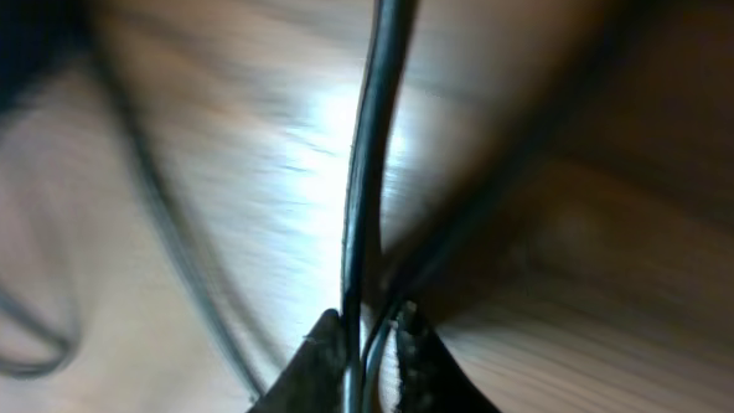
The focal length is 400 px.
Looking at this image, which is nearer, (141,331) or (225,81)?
(225,81)

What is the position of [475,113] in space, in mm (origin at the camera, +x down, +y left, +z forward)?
(-16, -18, 68)

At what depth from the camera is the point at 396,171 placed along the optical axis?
79 mm

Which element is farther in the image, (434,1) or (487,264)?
(487,264)

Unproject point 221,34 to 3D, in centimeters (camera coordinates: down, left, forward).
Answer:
(-3.3, 2.8, 7.6)

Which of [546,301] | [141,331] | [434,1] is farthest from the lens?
[141,331]

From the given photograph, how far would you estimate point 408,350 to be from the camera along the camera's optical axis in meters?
0.074

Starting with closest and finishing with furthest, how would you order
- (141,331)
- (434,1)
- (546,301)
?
(434,1) < (546,301) < (141,331)

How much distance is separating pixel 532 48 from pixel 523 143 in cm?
1.5

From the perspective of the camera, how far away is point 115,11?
81 millimetres

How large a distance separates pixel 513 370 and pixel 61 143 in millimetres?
131

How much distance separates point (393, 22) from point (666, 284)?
67mm

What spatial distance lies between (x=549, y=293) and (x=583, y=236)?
15 millimetres

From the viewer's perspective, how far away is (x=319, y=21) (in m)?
0.069

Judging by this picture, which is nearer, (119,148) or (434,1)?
(434,1)

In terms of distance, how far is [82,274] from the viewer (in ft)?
0.461

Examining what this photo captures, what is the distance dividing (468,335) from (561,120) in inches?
2.12

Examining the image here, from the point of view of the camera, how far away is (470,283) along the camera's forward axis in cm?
8.7

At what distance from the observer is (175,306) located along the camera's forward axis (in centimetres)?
13.1

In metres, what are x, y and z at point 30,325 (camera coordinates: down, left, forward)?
(0.054, 0.153, 0.179)

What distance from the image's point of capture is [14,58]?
0.078 metres

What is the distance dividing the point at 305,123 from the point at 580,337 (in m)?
0.072

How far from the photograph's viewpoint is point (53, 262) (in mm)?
143
